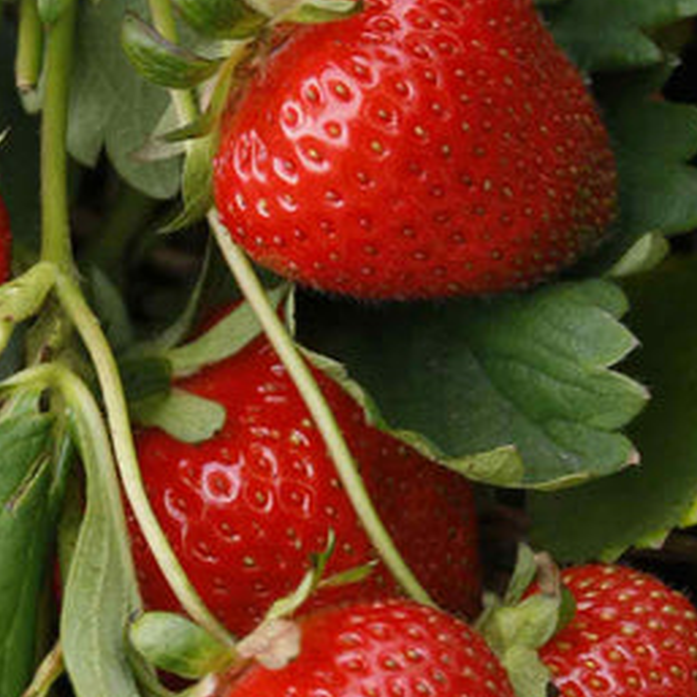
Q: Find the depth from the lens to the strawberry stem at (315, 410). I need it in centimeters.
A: 25.7 cm
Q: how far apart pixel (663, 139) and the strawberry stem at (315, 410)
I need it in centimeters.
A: 5.3 cm
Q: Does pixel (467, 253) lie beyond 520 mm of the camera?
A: No
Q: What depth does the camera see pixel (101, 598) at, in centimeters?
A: 25.2 cm
